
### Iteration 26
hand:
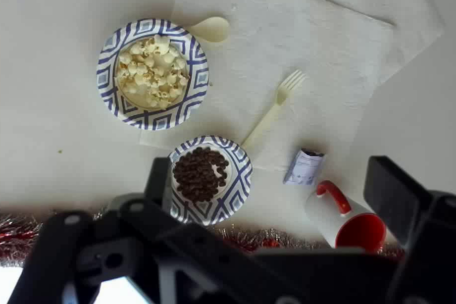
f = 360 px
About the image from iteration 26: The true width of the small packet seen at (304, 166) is 0.050 metres.

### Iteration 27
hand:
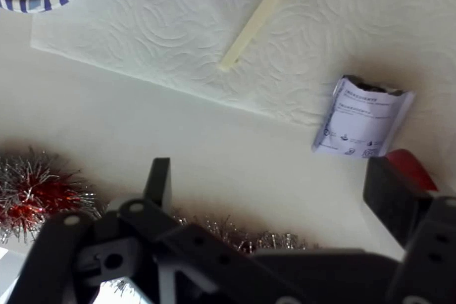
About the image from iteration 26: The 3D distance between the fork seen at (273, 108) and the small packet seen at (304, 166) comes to 0.114 metres.
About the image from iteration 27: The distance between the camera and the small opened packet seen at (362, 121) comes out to 0.286 metres.
